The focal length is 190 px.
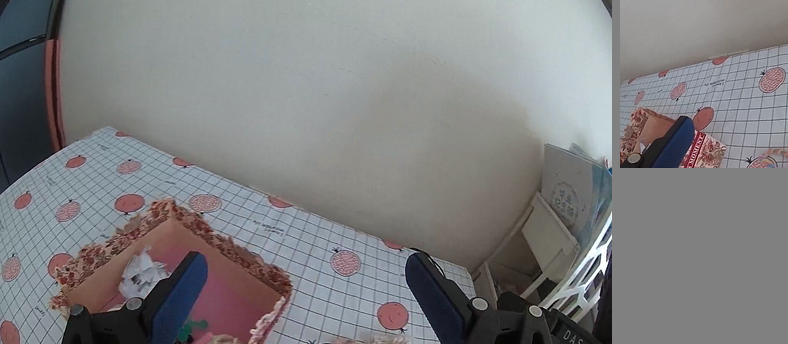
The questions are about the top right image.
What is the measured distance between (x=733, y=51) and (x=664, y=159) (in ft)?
1.898

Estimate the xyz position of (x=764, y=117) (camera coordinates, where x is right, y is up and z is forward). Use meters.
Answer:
(0.123, -0.072, 0.380)

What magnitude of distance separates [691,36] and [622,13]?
317 mm

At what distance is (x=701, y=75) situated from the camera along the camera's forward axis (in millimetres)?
602

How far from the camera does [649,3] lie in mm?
592

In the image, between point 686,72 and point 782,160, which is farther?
point 686,72

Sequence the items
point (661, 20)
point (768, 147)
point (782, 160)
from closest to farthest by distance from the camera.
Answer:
point (782, 160), point (768, 147), point (661, 20)

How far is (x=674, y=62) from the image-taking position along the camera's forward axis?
31.65 inches

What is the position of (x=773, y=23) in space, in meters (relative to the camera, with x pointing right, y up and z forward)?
(0.191, 0.169, 0.485)

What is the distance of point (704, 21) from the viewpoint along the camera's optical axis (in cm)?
57.3

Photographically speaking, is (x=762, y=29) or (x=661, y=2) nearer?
(x=762, y=29)

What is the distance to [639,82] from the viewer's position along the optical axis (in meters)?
0.875

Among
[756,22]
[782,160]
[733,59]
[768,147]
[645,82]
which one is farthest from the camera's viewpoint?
[645,82]

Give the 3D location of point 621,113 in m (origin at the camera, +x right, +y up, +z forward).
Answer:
(-0.400, -0.142, 0.832)

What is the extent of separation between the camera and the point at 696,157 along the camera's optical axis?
33.7 centimetres

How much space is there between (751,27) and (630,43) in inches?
22.30

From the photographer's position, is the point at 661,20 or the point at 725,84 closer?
the point at 725,84

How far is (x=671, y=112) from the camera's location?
58.9 cm

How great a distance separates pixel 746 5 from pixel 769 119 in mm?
305

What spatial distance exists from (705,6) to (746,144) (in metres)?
0.390

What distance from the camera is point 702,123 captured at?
1.583 ft

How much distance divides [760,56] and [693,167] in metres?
0.328

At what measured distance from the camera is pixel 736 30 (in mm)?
556
